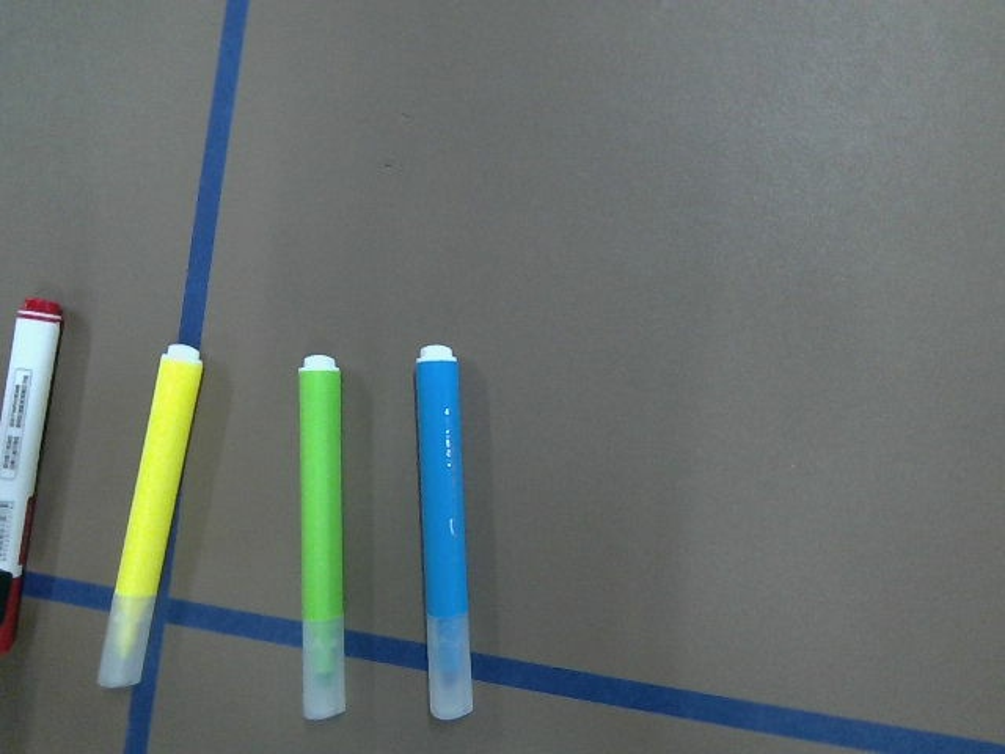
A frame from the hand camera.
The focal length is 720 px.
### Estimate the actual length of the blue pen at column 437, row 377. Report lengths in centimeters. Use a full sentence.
In the real world, the longest dimension of the blue pen at column 437, row 377 is about 13.4 centimeters.

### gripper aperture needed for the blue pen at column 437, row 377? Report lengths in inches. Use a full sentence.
The real width of the blue pen at column 437, row 377 is roughly 0.6 inches.

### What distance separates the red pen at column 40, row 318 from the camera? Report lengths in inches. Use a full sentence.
Along the camera's viewing axis, the red pen at column 40, row 318 is 11.4 inches out.

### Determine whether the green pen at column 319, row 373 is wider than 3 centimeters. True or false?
False.

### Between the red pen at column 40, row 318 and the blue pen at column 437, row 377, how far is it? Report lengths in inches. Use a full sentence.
Between the blue pen at column 437, row 377 and the red pen at column 40, row 318, the distance is 6.5 inches.

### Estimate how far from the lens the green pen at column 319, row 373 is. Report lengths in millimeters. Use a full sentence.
The green pen at column 319, row 373 appears at a camera distance of 271 millimeters.

